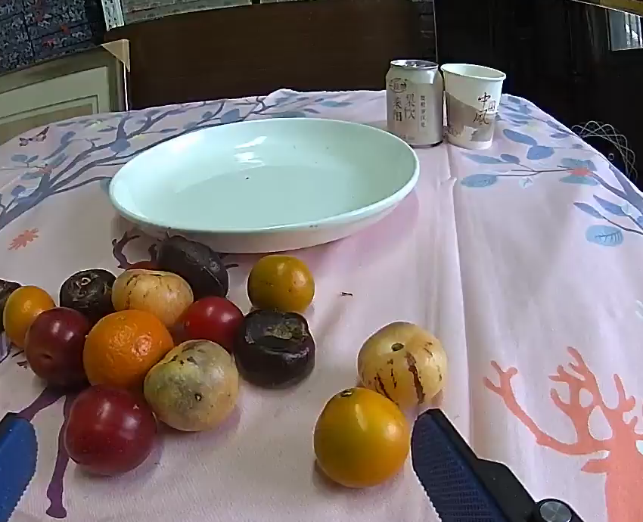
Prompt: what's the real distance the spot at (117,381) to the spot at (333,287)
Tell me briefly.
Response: Somewhere around 0.146 metres.

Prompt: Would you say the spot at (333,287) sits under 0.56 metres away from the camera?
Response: Yes.

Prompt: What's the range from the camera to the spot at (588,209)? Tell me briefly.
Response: About 0.344 metres.

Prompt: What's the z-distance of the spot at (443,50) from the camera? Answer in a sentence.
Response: The spot at (443,50) sits about 1.089 metres away.

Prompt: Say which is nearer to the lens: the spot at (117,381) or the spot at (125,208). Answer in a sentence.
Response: That would be the spot at (117,381).

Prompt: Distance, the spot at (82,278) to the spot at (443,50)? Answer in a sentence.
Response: It's about 1.101 metres.

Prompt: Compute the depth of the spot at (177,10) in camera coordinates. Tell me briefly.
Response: 1.191 metres, roughly.

